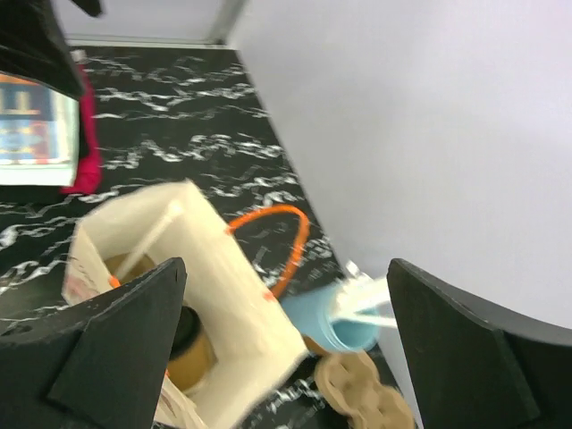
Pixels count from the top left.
From this vantage point, how far off is the bag at [228, 285]? Answer in a sentence.
Answer: The camera is separated from the bag at [228, 285] by 0.39 m.
Checking: how far is the brown pulp cup carrier at [365, 393] from my camera right now? Answer in a sentence.
Answer: The distance between the lens and the brown pulp cup carrier at [365, 393] is 0.61 m.
Say the depth of pixel [533, 235]. Answer in a sentence.
Answer: The distance between the lens and pixel [533, 235] is 0.47 m.
What's the depth to pixel [164, 167]? Answer in a sentence.
Answer: The scene depth at pixel [164, 167] is 0.63 m.
Distance from camera to pixel [556, 245]: does it exceed 0.75 m? Yes or no?
Answer: No.
I'd like the distance from the camera to pixel [208, 155]. Answer in a sentence.
Answer: Pixel [208, 155] lies at roughly 0.69 m from the camera.
So how far is pixel [533, 235] from the brown pulp cup carrier at [365, 393]? Answer in a sentence.
Answer: The distance separating pixel [533, 235] and the brown pulp cup carrier at [365, 393] is roughly 0.37 m.
